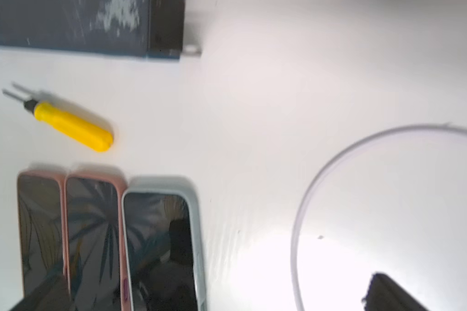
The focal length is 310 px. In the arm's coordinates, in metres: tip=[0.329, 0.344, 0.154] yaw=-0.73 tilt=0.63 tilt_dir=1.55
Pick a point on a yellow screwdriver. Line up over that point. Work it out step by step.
Yellow screwdriver: pixel (80, 130)
Going straight down, the gripper lands at: (299, 192)
Offset right in the image: about -0.201 m
Offset up in the image: about 0.035 m
Image right, in the arm's axes = (cos(yaw), sin(yaw)) = (cos(-0.73), sin(-0.73)) = (0.745, -0.667)
Image up, in the arm's axes = (-sin(yaw), cos(yaw)) = (0.667, 0.745)
Move = offset right * image right + offset up * image up = -0.201 * (0.745, -0.667) + 0.035 * (0.667, 0.745) = (-0.126, 0.160) m
Goal = tip + move = (0.329, 0.344) + (-0.126, 0.160) = (0.203, 0.504) m
Length of the move = sqrt((-0.126)^2 + 0.160^2) = 0.204 m
Lined up already (within 0.02 m)? 0.204 >= 0.02, so no
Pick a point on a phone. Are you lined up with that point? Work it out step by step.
Phone: pixel (160, 202)
Going straight down, the gripper lands at: (299, 192)
Offset right in the image: about -0.115 m
Offset up in the image: about -0.020 m
Image right, in the arm's axes = (cos(yaw), sin(yaw)) = (cos(-0.73), sin(-0.73)) = (0.745, -0.667)
Image up, in the arm's axes = (-sin(yaw), cos(yaw)) = (0.667, 0.745)
Move = offset right * image right + offset up * image up = -0.115 * (0.745, -0.667) + (-0.020) * (0.667, 0.745) = (-0.099, 0.062) m
Goal = tip + move = (0.329, 0.344) + (-0.099, 0.062) = (0.230, 0.406) m
Length of the move = sqrt((-0.099)^2 + 0.062^2) = 0.117 m
Lined up (within 0.02 m)? 0.117 >= 0.02, so no
